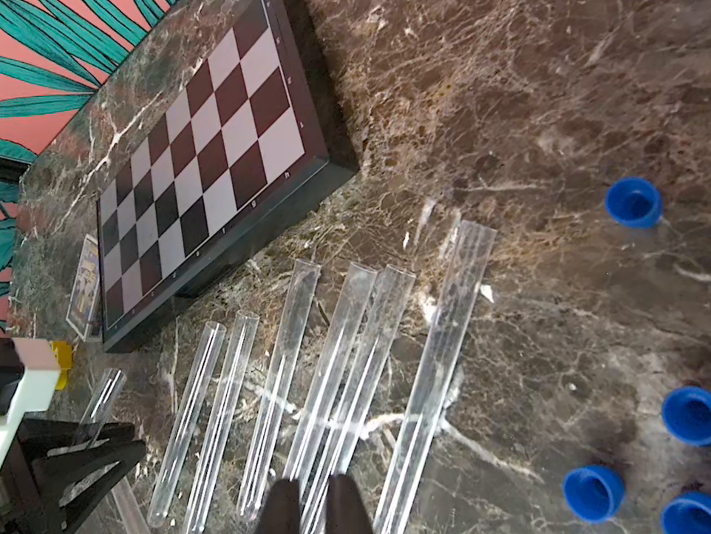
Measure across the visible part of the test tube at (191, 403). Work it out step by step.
Actual size ≈ 15.8 cm
Opposite edges: (152, 526), (217, 323)
Apparent size = √((217 - 152)² + (526 - 323)²) = 213 px
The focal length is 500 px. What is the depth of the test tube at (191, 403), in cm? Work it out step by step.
Distance from the camera = focal length · actual size / apparent size = 500 · 15.8 / 213 = 37.1 cm
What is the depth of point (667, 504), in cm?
15.3
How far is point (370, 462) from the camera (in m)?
0.252
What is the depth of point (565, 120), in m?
0.210
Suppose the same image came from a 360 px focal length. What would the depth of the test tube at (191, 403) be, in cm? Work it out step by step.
Distance from the camera = focal length · actual size / apparent size = 360 · 15.8 / 213 = 26.7 cm
